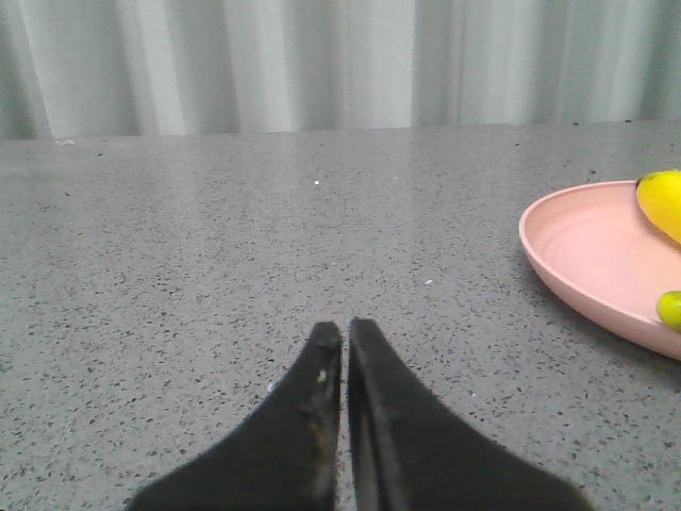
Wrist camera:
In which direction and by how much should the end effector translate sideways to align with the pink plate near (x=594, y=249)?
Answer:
Right: 0.164 m
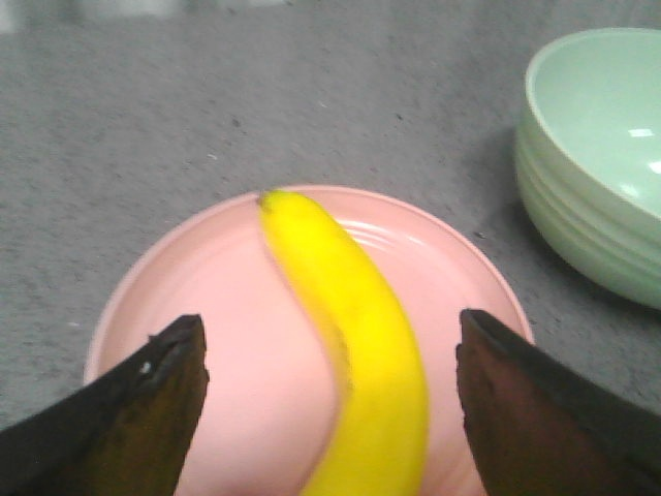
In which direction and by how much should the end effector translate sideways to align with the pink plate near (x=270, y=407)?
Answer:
Left: 0.026 m
